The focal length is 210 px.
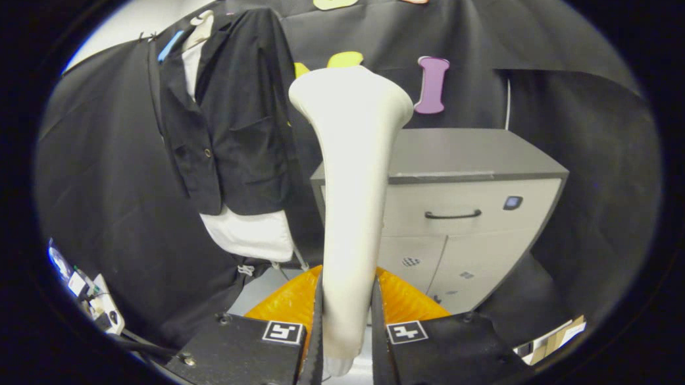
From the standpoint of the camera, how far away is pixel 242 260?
4.936 feet

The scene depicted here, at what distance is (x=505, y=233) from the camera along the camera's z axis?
1.232ft

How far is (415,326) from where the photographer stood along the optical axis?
2.52 inches

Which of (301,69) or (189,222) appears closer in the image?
(301,69)

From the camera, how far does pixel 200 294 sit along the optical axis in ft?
3.485

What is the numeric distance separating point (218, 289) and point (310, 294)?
1661 millimetres

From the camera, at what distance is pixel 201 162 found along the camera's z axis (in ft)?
1.497

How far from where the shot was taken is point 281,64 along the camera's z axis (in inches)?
15.33

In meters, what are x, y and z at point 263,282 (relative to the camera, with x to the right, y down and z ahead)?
(-0.591, 0.768, 1.368)

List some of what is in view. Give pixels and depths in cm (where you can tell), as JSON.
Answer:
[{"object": "black jacket", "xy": [229, 121], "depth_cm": 39.7}, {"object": "grey cabinet", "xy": [470, 206], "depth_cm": 36.3}, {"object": "white shirt", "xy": [253, 233], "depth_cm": 56.2}, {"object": "white garment steamer", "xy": [353, 193]}]

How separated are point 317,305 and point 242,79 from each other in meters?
0.479

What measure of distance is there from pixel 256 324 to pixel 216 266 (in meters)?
1.605

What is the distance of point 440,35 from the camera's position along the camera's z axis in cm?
51.5

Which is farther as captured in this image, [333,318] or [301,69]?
[301,69]

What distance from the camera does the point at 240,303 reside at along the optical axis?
1.181m

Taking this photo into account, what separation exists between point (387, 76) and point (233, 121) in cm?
59.7

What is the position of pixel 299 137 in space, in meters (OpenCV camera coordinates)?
(-0.112, -0.161, 0.519)

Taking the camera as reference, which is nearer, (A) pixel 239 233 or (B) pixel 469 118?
(A) pixel 239 233
